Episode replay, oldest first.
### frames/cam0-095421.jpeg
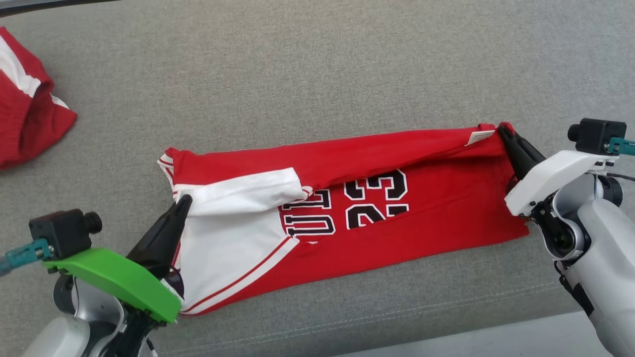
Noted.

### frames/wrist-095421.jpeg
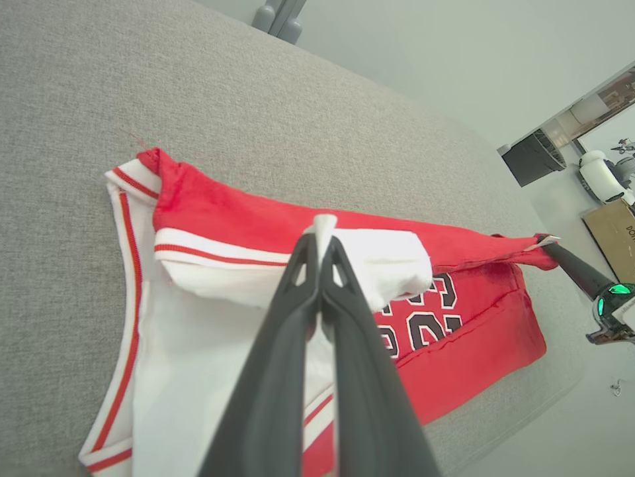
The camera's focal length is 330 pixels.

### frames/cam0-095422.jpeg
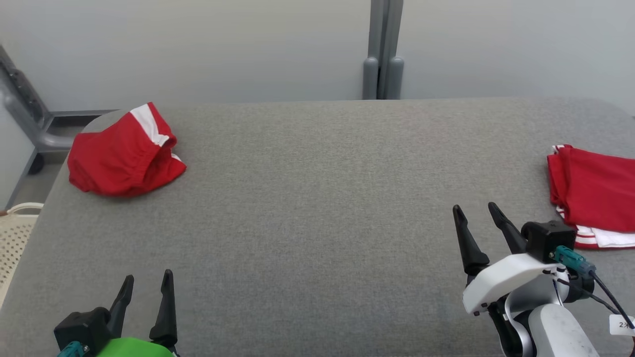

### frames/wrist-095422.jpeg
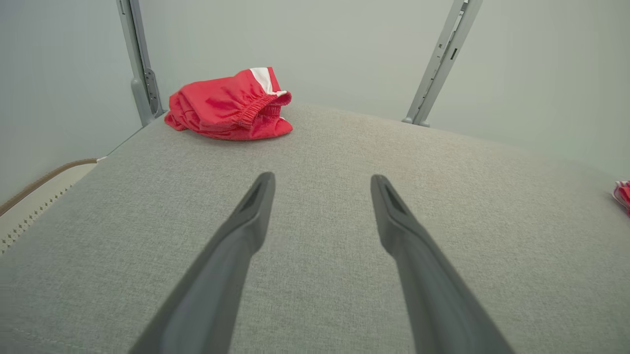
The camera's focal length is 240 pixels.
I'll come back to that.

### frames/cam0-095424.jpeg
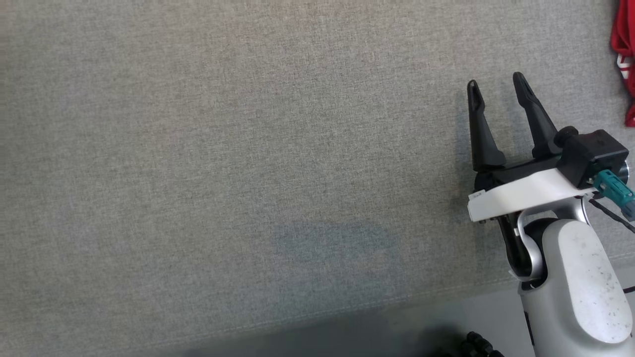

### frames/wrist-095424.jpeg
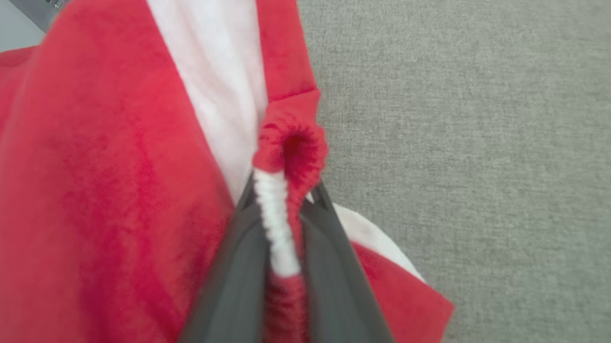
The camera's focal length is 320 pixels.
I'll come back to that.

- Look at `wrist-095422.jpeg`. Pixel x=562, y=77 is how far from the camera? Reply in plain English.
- That's 75.0 centimeters.
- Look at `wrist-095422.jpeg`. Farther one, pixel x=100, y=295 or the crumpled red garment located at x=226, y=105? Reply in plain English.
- That's the crumpled red garment located at x=226, y=105.
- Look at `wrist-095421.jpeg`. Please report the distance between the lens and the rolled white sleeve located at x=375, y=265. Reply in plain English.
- Roughly 16.6 centimeters.
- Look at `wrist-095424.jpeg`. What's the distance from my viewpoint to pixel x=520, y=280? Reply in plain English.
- Looks like 11.1 centimeters.
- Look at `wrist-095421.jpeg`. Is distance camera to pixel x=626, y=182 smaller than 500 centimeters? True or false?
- True.
